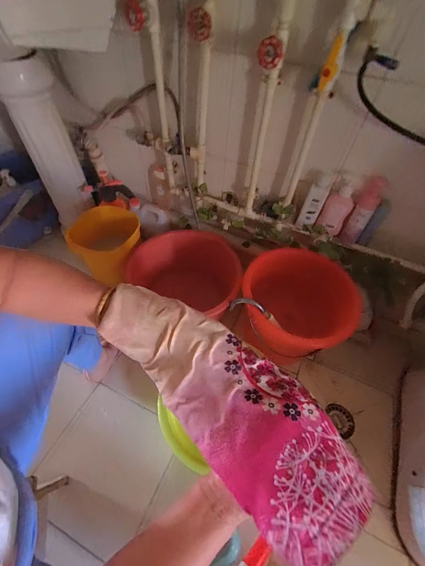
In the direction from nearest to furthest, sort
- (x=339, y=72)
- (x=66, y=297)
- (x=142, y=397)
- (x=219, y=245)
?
(x=66, y=297) < (x=339, y=72) < (x=142, y=397) < (x=219, y=245)

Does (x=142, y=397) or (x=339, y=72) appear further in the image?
(x=142, y=397)

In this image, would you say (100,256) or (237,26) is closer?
(237,26)

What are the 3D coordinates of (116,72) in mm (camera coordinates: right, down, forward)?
(-300, -653, 781)

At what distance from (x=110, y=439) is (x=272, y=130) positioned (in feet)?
3.089

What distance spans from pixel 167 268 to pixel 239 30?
24.68 inches

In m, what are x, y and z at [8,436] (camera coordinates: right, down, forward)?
(-0.317, 0.238, 0.391)

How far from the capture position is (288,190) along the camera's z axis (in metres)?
0.732

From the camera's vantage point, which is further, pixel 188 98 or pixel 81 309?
pixel 188 98

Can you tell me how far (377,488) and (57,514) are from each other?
2.679 ft

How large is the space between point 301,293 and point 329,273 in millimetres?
105

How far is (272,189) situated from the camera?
75.6 cm

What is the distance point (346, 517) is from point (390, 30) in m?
0.712

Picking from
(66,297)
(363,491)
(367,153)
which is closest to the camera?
(363,491)

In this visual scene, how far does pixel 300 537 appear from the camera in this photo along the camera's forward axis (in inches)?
9.25

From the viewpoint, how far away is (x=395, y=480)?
675 millimetres

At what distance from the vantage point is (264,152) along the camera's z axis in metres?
0.700

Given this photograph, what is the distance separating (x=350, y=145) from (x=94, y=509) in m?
1.096

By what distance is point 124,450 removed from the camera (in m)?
0.689

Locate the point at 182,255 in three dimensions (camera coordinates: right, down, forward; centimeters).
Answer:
(-10.6, -9.6, 88.9)

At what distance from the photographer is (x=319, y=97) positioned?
532 millimetres

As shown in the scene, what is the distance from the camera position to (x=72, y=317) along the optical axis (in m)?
0.342

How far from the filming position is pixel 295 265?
30.48 inches
